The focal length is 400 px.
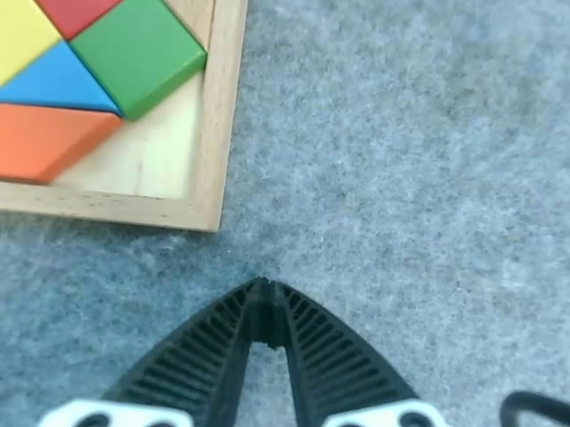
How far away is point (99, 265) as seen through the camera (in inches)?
5.47

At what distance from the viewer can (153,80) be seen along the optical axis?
137 mm

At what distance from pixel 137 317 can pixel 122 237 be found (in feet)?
0.091

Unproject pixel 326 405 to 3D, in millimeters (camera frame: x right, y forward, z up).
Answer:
(6, 77, -36)

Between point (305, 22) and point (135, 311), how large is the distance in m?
0.119

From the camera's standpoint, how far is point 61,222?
0.465 ft

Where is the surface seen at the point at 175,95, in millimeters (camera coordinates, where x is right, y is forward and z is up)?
(-43, 145, 43)

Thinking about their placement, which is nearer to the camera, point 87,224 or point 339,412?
point 339,412

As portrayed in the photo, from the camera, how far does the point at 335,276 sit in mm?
136

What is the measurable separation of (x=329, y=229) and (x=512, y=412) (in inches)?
3.15

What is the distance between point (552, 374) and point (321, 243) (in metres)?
0.084

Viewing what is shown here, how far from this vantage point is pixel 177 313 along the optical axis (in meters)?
0.136

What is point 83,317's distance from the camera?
0.448 ft

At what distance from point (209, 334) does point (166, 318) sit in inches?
1.87

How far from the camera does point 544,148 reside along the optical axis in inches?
5.44

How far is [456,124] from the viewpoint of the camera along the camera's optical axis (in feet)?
0.463

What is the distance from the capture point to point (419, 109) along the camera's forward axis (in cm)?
14.2

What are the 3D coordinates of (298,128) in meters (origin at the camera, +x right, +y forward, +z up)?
(0.002, 0.143, 0.031)

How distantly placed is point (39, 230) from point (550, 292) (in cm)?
17.4

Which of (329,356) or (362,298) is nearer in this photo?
(329,356)
